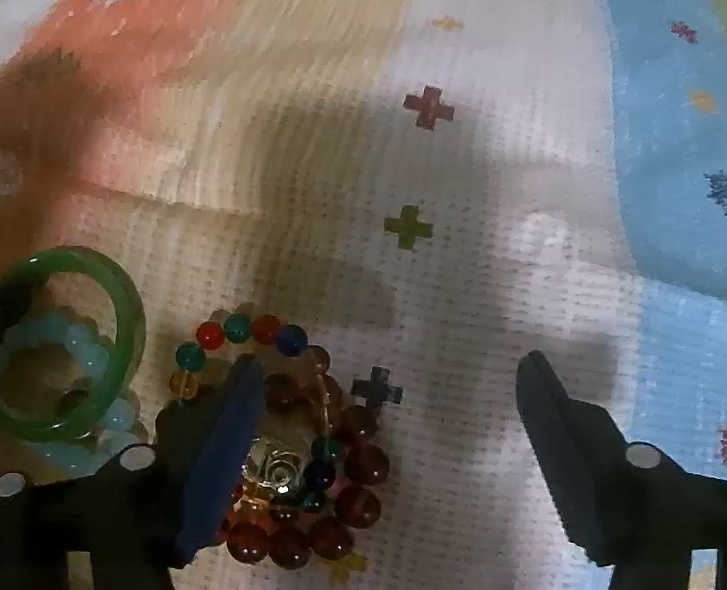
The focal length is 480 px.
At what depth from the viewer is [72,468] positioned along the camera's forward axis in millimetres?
136

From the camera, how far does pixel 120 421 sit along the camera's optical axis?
0.14m

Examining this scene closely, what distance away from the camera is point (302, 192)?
0.17 metres

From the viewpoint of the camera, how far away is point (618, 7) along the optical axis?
21.1cm

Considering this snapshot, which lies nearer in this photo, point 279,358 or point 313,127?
point 279,358

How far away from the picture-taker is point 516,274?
153 mm

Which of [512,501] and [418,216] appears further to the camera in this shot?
[418,216]

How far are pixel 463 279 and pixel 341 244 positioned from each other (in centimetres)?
4.3

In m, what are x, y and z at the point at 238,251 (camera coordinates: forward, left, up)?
(0.161, 0.043, 0.014)

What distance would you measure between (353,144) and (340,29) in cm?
6.9

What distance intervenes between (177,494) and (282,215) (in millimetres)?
112

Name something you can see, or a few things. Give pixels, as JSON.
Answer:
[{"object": "bangle", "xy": [127, 307]}]

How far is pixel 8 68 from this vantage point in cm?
18.3

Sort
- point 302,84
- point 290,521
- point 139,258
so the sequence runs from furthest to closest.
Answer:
point 302,84
point 139,258
point 290,521

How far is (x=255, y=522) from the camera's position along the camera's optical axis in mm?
134

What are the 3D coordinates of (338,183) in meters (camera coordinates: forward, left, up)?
(0.167, 0.009, 0.039)

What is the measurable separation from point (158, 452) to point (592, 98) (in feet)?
0.70

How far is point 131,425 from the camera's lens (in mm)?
143
